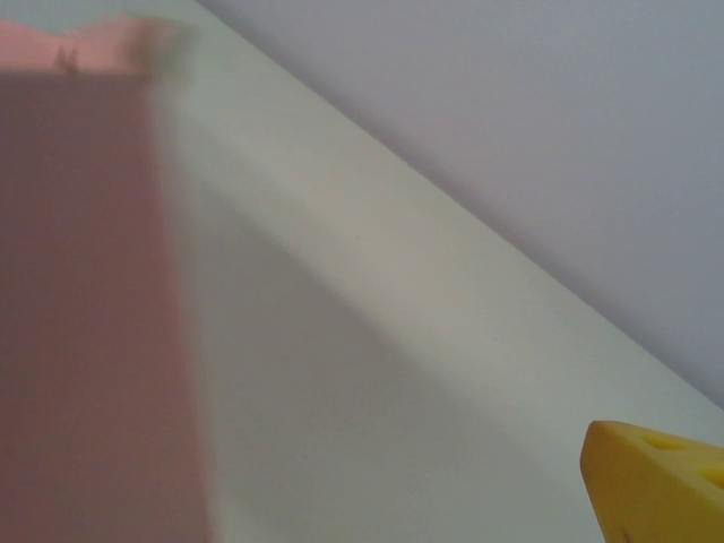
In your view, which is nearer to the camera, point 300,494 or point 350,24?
point 300,494

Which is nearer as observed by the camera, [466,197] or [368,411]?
[368,411]

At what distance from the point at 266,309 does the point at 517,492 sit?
242 mm

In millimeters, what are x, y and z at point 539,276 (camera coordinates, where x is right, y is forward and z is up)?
(207, 522, -7)

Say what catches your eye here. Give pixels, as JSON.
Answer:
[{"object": "blurred pink wall", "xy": [91, 306]}]

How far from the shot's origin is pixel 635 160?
46.8 cm

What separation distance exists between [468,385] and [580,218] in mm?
280

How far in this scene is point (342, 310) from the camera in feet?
1.264

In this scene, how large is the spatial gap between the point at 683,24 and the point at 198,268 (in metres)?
0.474

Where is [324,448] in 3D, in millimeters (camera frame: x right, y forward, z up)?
(-28, 306, -123)

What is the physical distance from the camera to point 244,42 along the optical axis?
0.611 m

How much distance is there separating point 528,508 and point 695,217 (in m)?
0.354

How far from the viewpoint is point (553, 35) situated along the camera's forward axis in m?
0.452

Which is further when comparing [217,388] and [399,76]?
[399,76]

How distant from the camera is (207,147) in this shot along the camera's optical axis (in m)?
0.452

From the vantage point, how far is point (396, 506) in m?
0.298

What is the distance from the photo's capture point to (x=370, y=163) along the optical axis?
0.539 metres

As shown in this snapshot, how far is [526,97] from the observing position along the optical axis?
0.498 meters
